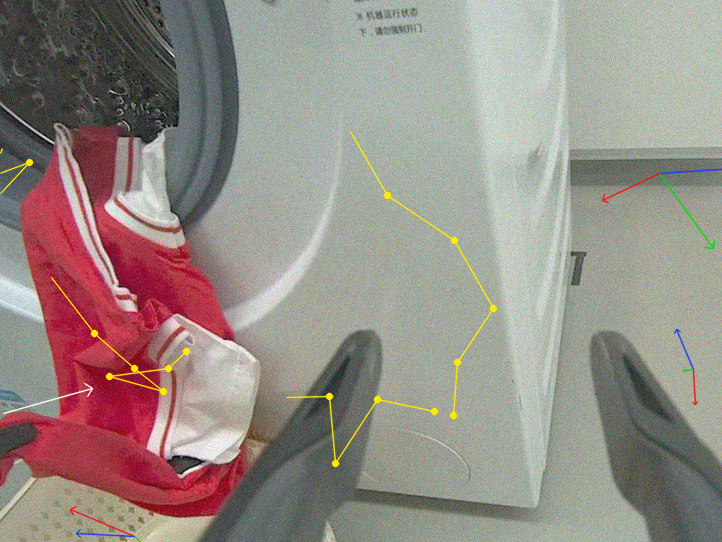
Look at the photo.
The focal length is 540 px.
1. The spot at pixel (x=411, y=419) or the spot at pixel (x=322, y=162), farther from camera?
The spot at pixel (x=411, y=419).
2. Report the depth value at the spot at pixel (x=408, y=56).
About 8.3 inches.
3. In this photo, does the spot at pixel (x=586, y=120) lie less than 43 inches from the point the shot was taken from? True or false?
True.
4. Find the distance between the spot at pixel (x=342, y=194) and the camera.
About 10.1 inches.
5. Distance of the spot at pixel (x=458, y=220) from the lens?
About 9.6 inches.
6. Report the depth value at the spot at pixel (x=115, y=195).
About 12.9 inches.
